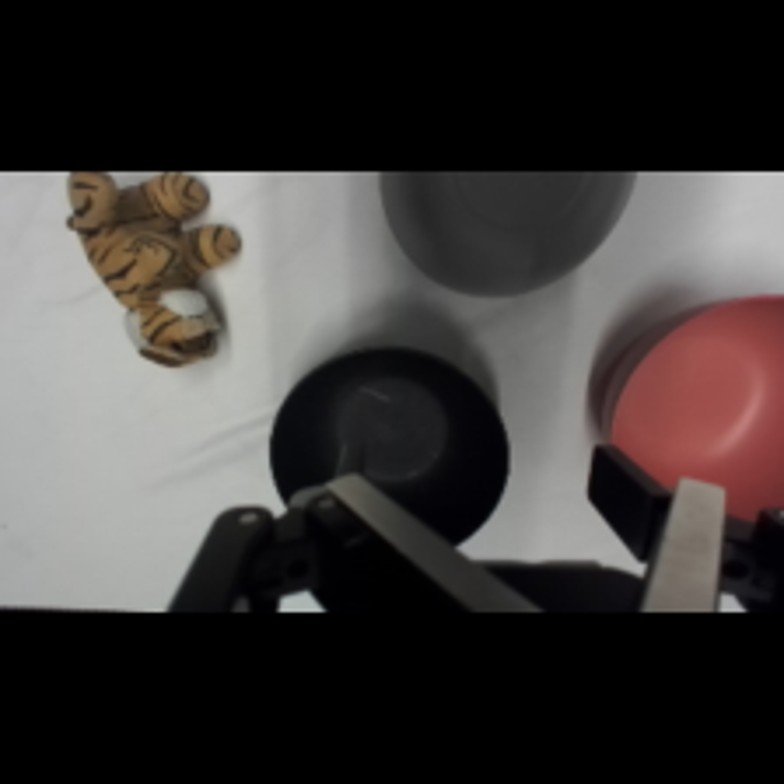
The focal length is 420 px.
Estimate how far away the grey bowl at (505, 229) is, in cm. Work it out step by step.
Physical size: about 14.0 cm
Opposite edges: (393, 234), (607, 234)
Size in the image = 607 - 393 = 214 px
Depth = focal length * physical size / size in the image = 420 * 14.0 / 214 = 27.5 cm
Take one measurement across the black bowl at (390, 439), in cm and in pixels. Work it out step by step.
Physical size: about 17.2 cm
Opposite edges: (281, 409), (505, 465)
Size in the image = sqrt((505 - 281)^2 + (465 - 409)^2) = 231 px
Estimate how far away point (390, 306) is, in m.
0.34
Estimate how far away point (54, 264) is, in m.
0.34
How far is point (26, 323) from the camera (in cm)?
35.2
